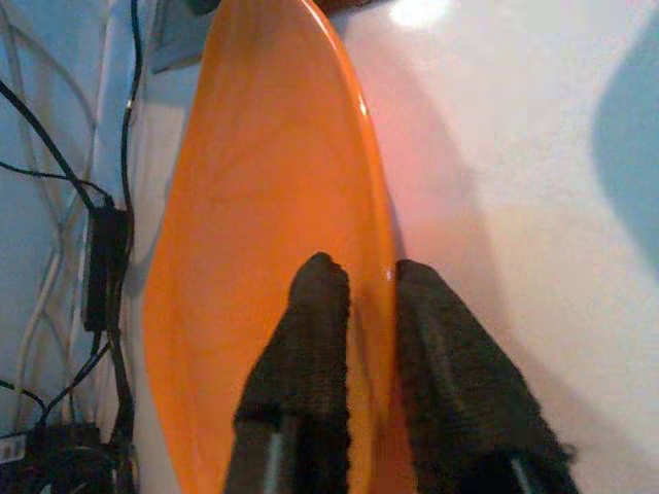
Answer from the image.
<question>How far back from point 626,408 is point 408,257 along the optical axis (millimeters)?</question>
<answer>Around 37 millimetres deeper.</answer>
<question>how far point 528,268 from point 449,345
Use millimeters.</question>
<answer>Around 35 millimetres, point to point.</answer>
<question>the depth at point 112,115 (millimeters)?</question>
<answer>442 millimetres or so.</answer>
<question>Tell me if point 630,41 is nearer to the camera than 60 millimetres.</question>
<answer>no</answer>
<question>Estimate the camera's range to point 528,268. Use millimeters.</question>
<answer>Point 528,268 sits about 92 millimetres away.</answer>
